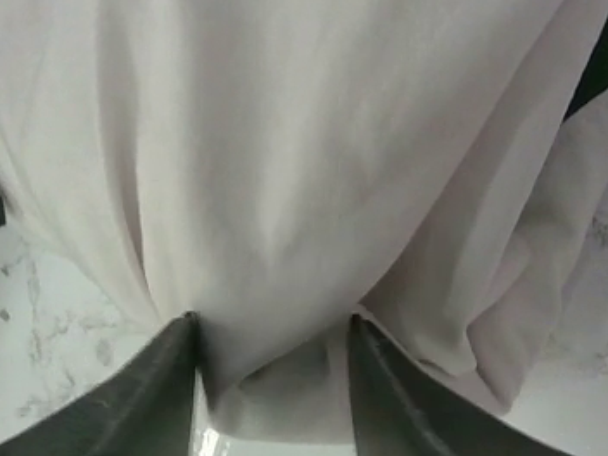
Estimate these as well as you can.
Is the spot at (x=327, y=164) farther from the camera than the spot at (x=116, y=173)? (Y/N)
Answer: N
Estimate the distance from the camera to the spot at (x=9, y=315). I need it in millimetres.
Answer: I'd estimate 366 mm.
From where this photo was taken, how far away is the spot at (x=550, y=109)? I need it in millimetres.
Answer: It's roughly 152 mm from the lens.
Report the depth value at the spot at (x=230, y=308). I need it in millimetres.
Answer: I'd say 151 mm.
